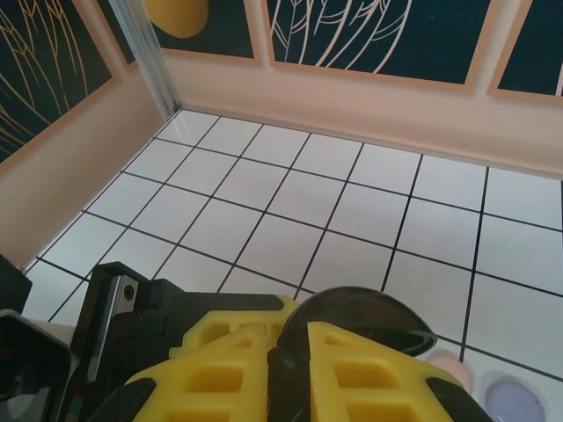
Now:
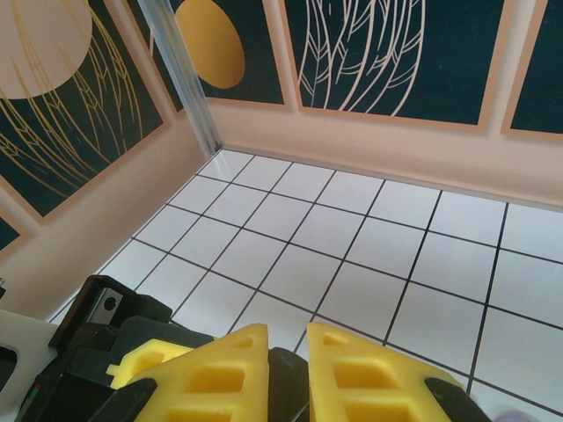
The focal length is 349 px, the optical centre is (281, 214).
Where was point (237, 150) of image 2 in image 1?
[199, 111]
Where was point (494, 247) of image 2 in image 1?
[478, 212]
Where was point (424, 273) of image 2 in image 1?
[410, 241]
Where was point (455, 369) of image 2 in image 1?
[446, 338]
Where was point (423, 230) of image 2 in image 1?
[406, 196]
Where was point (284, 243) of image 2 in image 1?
[260, 213]
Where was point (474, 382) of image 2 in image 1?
[466, 350]
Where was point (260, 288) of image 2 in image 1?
[237, 263]
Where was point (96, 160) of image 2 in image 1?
[31, 120]
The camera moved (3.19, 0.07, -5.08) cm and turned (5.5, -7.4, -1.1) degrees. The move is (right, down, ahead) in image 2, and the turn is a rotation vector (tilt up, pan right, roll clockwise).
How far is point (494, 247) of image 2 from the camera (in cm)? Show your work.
In image 1: (478, 212)
Lens distortion: small
Corrected for the turn = (478, 212) rotated by (-5.5, 7.4, 1.1) degrees = (543, 252)
Shift in x = 543 - 494 = 49 px
Pixels from centre = 543 - 281 = 262 px
Depth = (focal length * move right - pixels from centre * move ahead) / shift = (349 * 3.19 - 262 * (-5.08)) / 49 = (1113.31 - (-1330.96)) / 49 = 2444.27 / 49 = 49.9 cm
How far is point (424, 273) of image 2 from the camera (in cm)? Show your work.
In image 1: (410, 241)
Lens distortion: small
Corrected for the turn = (410, 241) rotated by (-5.5, 7.4, 1.1) degrees = (465, 281)
Shift in x = 465 - 424 = 41 px
Pixels from centre = 465 - 281 = 184 px
Depth = (focal length * move right - pixels from centre * move ahead) / shift = (349 * 3.19 - 184 * (-5.08)) / 41 = (1113.31 - (-934.72)) / 41 = 2048.03 / 41 = 50.0 cm
